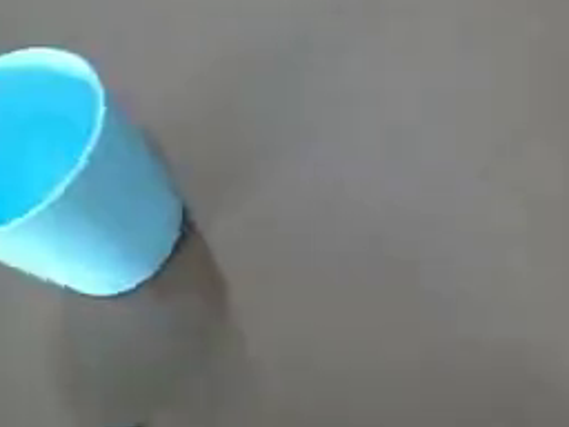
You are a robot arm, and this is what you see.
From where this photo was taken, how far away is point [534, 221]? 320 mm
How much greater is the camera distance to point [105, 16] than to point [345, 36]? 61 mm
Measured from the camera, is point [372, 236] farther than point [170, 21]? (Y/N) N
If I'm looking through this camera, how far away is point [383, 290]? 332 mm
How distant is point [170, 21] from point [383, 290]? 188 mm
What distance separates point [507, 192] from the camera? 330 mm
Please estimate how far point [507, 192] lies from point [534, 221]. 17 mm
